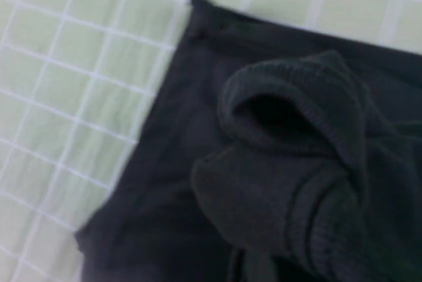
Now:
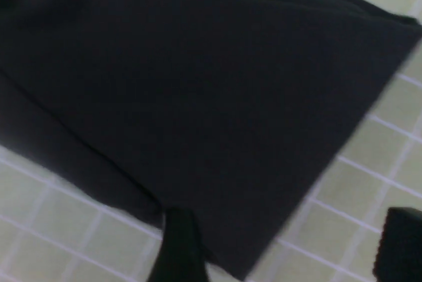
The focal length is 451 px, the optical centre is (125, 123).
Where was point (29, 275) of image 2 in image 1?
out of view
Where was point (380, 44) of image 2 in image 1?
out of view
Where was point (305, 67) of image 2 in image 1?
out of view
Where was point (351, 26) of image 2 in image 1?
out of view
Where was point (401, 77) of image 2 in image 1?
out of view
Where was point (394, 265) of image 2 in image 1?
on the gripper
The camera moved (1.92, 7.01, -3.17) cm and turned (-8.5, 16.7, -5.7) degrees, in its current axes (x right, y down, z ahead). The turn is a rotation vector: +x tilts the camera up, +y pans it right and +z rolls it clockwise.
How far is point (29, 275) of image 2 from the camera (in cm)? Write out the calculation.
Same point in image 1: out of view, so can't triangulate
Depth by eye ~ 35.7 cm
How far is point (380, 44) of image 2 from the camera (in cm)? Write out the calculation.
Same point in image 1: out of view, so can't triangulate
Depth by eye ~ 35.1 cm
